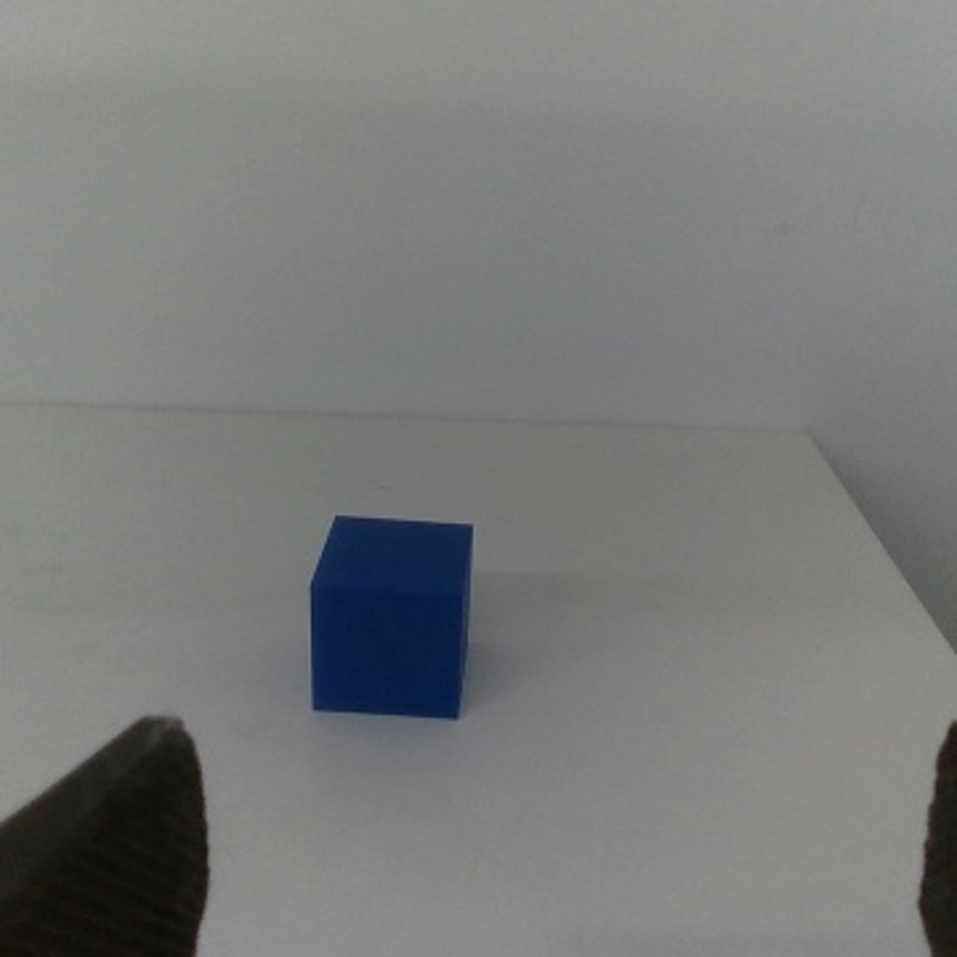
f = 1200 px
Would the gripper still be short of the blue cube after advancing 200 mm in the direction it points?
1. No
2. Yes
2
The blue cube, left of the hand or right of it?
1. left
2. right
1
